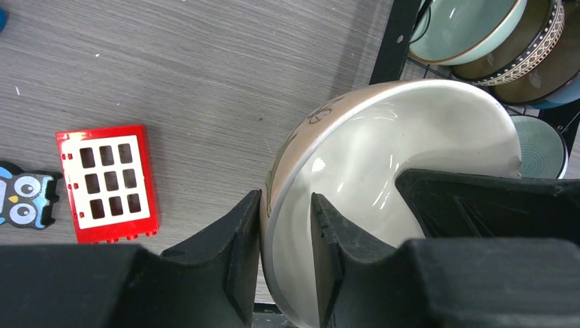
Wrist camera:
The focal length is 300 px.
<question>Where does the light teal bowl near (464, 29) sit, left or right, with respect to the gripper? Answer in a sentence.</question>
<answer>In the photo, the light teal bowl near (464, 29) is found to the right of the gripper.</answer>
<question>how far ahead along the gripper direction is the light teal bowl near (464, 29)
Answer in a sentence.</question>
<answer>The forward offset of the light teal bowl near (464, 29) from the gripper's fingertips along the gripper's pointing direction is 23.4 centimetres.</answer>
